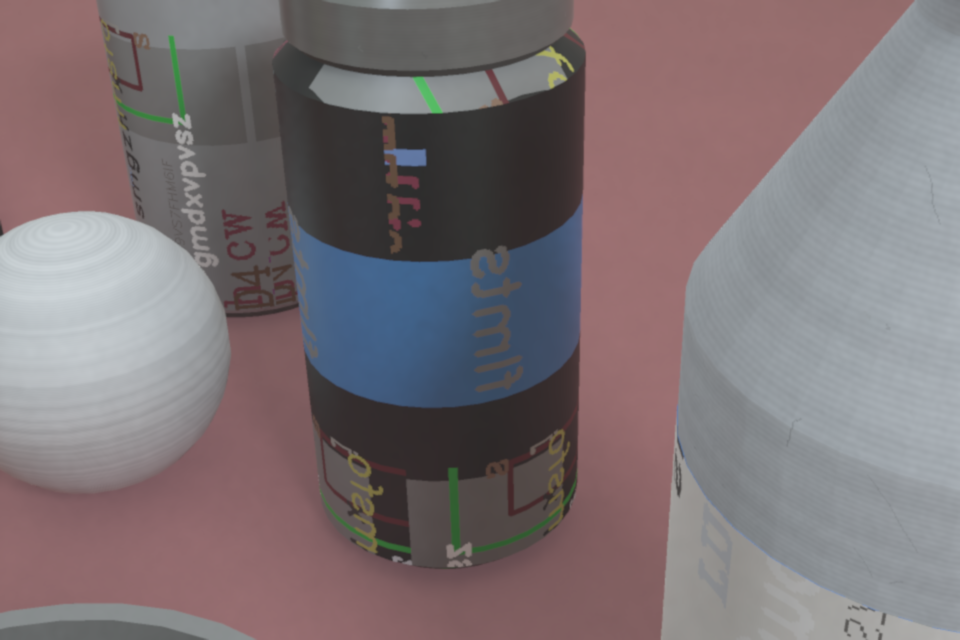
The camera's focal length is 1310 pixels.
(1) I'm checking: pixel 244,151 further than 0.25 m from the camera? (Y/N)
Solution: Y.
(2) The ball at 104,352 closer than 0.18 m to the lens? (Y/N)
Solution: N.
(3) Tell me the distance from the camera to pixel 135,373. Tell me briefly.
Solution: Pixel 135,373 appears at a camera distance of 0.285 m.
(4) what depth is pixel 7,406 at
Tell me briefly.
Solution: The image puts pixel 7,406 at a depth of 0.283 m.
